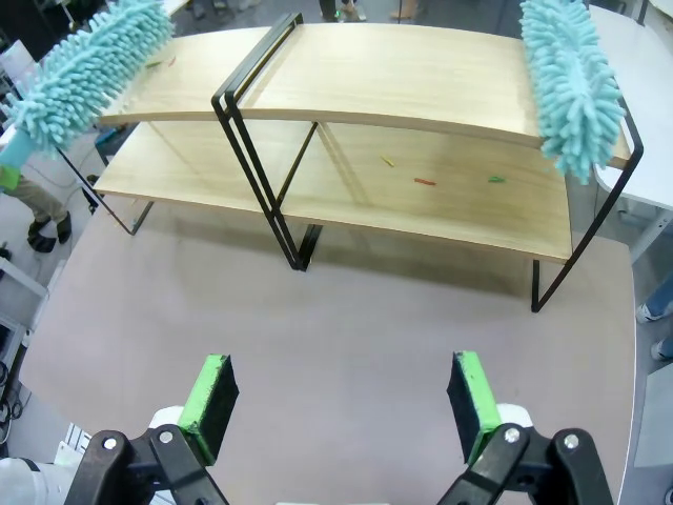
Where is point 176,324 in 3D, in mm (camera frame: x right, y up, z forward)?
(-288, -116, 635)

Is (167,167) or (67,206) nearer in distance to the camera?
(167,167)

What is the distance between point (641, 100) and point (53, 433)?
2.704m

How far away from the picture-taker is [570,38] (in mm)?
292

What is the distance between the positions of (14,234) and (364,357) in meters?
3.078

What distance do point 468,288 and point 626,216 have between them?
4.387ft

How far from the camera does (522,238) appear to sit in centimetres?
44.1

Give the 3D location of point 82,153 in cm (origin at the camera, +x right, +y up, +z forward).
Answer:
(-177.4, 74.3, 216.8)

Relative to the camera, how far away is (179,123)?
674 millimetres

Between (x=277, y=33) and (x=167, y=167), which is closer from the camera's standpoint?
(x=277, y=33)

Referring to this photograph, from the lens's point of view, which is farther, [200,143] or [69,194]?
[69,194]

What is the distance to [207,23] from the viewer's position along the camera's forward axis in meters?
3.103

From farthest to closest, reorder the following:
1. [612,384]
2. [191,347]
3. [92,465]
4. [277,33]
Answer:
[191,347] > [612,384] > [277,33] > [92,465]

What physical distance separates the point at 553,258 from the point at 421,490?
0.358 metres

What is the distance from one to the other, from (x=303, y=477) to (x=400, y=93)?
505mm

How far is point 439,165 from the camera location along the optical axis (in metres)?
0.520

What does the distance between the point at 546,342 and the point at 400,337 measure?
9.26 inches

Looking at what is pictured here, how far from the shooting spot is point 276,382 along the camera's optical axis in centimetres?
56.1

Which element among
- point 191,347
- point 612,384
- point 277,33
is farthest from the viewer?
point 191,347

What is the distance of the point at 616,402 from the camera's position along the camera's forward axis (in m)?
0.450

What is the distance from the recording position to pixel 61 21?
127.86 inches

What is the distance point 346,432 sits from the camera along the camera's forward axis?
1.672 feet

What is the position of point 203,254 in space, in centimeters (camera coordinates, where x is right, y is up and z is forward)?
(-25.7, 1.1, 70.3)
